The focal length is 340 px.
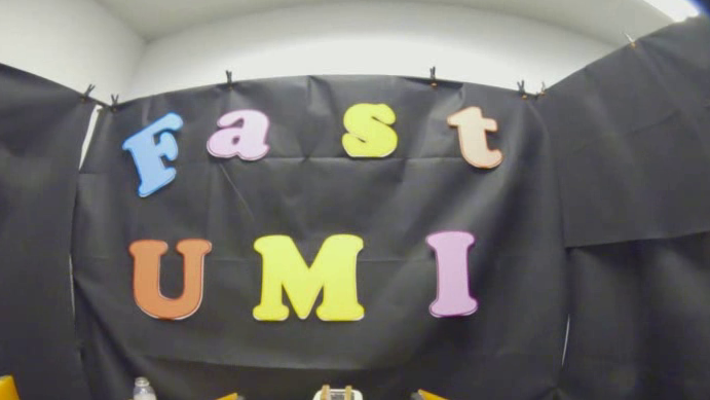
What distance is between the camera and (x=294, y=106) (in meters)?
1.212

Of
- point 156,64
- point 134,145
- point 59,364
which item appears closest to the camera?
point 59,364

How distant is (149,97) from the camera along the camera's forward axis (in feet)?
3.718

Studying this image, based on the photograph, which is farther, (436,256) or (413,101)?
(413,101)

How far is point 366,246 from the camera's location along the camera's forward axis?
104.0 cm

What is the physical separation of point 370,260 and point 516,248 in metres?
0.511

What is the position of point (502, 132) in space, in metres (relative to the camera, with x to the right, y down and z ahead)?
(0.582, -0.332, 1.203)

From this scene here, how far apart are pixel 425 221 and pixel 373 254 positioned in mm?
213

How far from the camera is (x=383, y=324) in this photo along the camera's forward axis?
94.7cm

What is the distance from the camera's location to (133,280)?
911 millimetres

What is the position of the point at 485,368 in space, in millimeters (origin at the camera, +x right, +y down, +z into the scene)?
(451, 597, 893)

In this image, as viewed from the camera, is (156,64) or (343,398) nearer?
(343,398)

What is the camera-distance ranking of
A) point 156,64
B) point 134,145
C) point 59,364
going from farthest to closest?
1. point 156,64
2. point 134,145
3. point 59,364

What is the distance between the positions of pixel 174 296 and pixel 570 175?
148.3 centimetres

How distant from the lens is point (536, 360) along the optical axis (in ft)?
2.889

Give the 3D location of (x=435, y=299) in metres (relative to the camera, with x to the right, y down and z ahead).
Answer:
(0.258, 0.344, 0.973)

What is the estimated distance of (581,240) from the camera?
3.111 ft

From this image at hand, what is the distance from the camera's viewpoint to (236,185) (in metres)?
1.086

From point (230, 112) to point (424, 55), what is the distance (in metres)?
0.941

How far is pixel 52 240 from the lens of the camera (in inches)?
30.47

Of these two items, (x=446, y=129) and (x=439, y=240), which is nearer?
(x=439, y=240)

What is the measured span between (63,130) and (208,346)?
3.588 feet

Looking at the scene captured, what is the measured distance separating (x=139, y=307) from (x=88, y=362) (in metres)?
0.336
